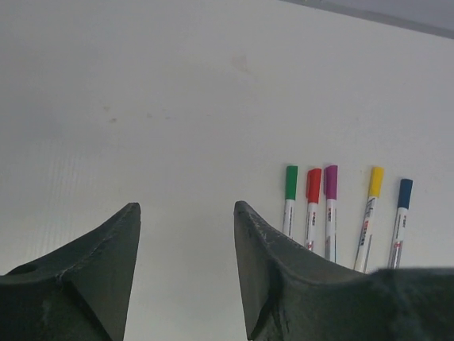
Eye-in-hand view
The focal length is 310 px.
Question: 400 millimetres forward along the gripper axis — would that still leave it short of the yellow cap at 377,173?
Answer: No.

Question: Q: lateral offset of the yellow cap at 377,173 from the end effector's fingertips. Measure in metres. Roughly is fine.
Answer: Just about 0.22 metres to the right.

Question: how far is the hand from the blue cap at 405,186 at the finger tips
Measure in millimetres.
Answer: Close to 353 millimetres.

